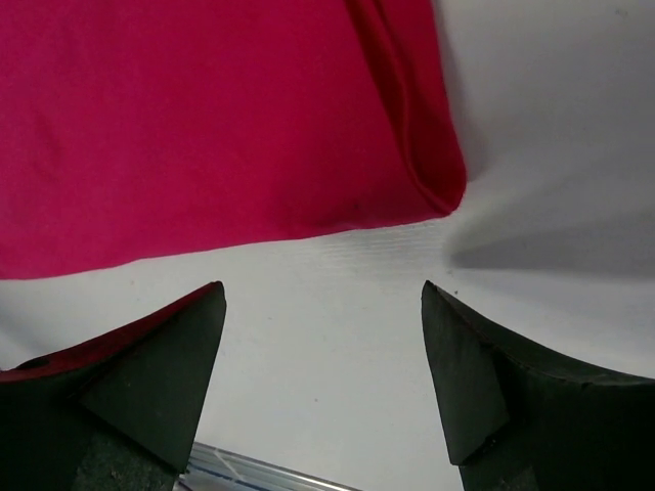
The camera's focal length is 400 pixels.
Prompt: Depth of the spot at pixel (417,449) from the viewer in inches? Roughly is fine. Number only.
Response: 10

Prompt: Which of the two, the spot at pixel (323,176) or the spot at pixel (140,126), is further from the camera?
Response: spot at pixel (140,126)

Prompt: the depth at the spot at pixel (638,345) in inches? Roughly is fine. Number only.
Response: 6

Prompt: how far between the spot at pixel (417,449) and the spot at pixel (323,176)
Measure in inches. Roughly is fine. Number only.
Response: 8

